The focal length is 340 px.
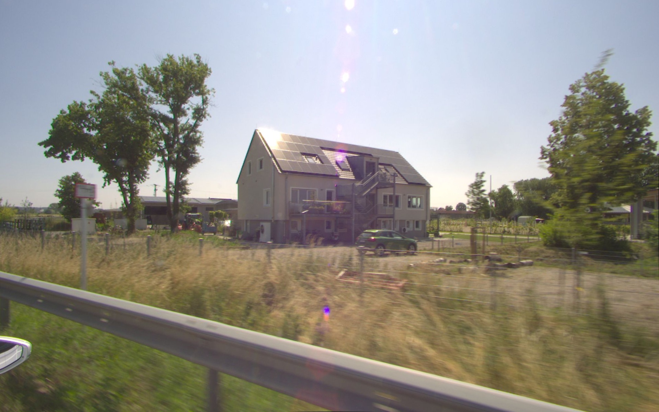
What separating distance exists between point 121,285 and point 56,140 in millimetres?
33018

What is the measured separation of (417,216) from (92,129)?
36.3 metres

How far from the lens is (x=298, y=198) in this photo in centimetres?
3026

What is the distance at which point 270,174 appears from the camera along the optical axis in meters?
30.6

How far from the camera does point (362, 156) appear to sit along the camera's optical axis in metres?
34.5

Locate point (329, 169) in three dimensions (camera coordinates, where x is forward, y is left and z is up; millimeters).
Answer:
(32500, 72, 3939)

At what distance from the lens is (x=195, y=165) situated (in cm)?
3454

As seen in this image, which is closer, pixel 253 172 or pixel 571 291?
pixel 571 291

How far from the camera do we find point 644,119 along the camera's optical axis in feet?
86.2

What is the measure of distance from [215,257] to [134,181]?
35.1 m

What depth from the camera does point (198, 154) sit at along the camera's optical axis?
34.5 meters

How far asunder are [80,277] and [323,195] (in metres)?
25.1

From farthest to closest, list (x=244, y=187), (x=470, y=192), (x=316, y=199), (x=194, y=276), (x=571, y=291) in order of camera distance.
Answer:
(x=244, y=187) → (x=316, y=199) → (x=470, y=192) → (x=571, y=291) → (x=194, y=276)

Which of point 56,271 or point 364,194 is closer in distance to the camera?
point 56,271

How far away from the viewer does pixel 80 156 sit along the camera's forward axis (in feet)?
124

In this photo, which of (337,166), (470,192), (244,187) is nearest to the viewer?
(470,192)

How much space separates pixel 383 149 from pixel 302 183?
16.1 metres

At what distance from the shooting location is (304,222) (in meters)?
27.3

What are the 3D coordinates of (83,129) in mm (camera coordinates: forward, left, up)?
(32383, 23685, 7649)

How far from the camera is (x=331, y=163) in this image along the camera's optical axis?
33733 mm

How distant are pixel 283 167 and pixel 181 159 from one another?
11.2 metres

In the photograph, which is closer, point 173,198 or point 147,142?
point 173,198

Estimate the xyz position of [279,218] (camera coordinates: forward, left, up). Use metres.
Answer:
(28.95, 4.34, -0.50)
